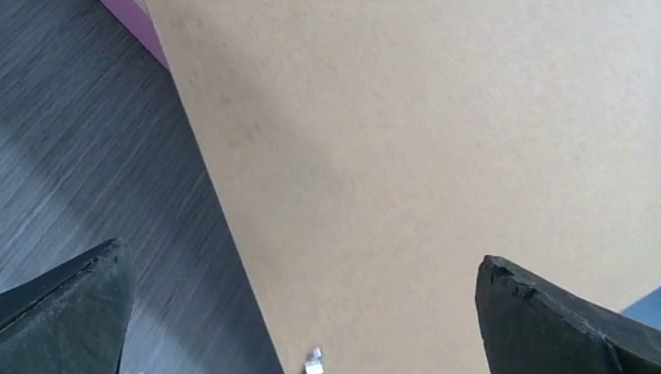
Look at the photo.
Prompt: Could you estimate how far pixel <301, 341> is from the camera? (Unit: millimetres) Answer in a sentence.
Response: Pixel <301, 341> sits 226 mm from the camera.

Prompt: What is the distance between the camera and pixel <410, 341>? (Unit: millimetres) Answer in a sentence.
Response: Along the camera's viewing axis, pixel <410, 341> is 262 mm out.

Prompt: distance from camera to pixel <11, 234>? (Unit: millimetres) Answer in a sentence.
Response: The distance between the camera and pixel <11, 234> comes out to 224 mm.

